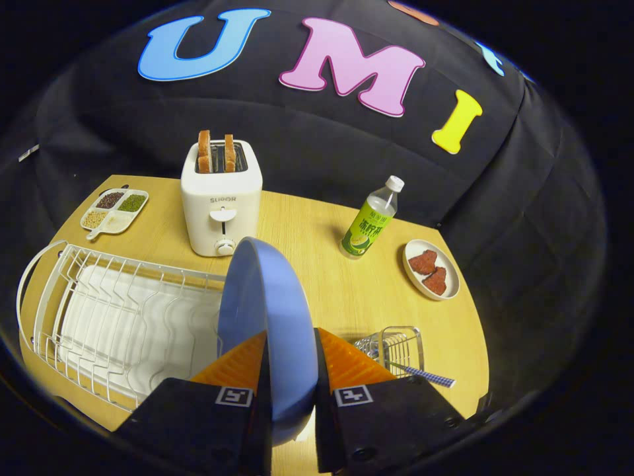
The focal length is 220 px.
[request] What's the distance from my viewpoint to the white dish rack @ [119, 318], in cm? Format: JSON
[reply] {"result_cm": 19.1}
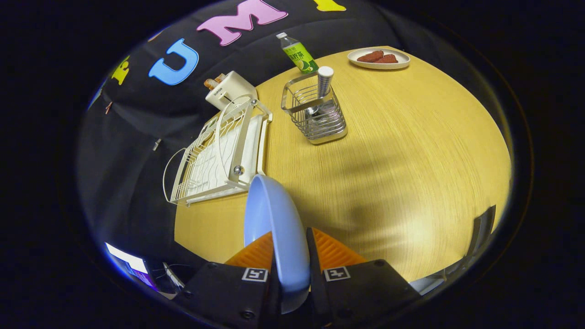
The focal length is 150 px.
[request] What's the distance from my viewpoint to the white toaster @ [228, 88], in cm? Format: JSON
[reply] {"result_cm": 35.5}
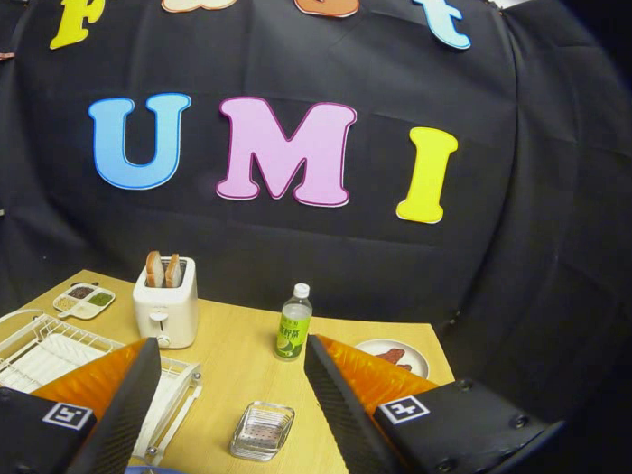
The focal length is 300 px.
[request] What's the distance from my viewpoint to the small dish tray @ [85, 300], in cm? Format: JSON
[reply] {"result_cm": 58.7}
